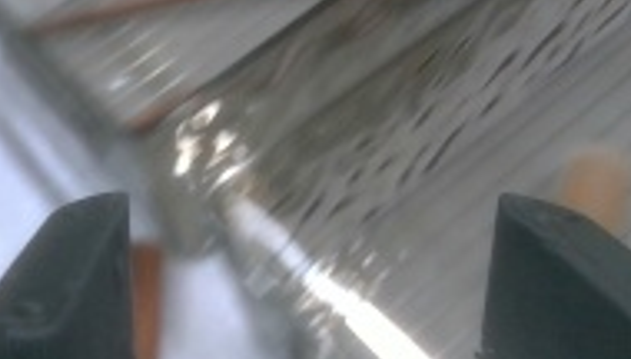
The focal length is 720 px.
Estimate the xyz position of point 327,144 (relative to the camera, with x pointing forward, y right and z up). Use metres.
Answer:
(0.199, 0.003, 0.009)

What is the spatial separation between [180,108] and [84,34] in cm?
14.3

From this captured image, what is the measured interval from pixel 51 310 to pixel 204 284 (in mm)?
180

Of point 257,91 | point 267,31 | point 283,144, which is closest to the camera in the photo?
point 283,144

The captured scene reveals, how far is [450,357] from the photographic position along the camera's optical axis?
227 mm

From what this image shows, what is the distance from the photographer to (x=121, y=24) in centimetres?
31.1

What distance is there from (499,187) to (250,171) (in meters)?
0.11

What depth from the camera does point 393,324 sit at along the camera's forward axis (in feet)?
0.77

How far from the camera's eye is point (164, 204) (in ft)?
0.72

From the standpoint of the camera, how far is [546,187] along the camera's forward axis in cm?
25.7

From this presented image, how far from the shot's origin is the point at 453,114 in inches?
9.59

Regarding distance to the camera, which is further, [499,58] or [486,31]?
[499,58]

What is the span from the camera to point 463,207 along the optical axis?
0.835 ft

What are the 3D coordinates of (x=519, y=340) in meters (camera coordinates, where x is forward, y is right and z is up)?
(0.092, 0.025, -0.020)

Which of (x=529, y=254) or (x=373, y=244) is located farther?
(x=373, y=244)

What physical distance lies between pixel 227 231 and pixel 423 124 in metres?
0.09

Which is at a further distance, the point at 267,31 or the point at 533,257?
the point at 267,31

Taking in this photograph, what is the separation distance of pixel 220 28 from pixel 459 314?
155mm

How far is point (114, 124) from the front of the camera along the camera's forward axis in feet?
0.62

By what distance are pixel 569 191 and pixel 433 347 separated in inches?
2.87

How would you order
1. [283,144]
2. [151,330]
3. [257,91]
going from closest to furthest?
[283,144] → [257,91] → [151,330]

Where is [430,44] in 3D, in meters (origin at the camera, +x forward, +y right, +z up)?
(0.203, 0.031, 0.037)

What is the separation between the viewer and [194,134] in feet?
0.65
